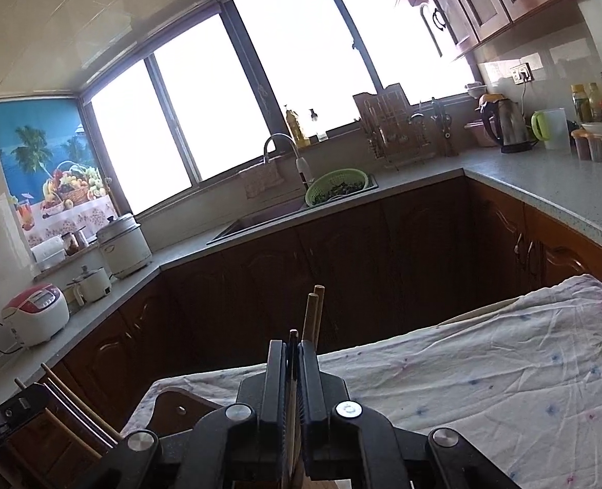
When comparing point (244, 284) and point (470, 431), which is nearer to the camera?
point (470, 431)

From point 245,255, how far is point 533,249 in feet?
3.55

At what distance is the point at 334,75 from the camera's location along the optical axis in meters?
1.70

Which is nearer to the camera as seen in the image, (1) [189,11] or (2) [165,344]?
(2) [165,344]

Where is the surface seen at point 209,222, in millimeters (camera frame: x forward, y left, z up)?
(1928, 570, 143)

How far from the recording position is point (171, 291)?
1466 mm

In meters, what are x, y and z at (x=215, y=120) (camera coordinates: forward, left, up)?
(1.917, 0.548, 0.820)

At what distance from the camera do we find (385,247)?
1.23 metres

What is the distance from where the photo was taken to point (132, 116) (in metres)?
1.97

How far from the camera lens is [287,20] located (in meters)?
1.62

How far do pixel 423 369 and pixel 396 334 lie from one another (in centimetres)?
108.0

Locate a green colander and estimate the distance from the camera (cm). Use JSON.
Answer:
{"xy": [335, 186], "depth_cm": 150.6}

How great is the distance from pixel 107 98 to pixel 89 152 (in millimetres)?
449

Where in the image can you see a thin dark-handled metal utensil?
[290,409]

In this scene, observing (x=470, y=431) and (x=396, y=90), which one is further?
(x=396, y=90)

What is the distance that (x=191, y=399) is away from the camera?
0.545ft

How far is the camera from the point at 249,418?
7.2 cm

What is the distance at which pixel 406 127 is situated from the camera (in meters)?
1.40

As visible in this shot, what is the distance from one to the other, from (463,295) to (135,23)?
2.46m
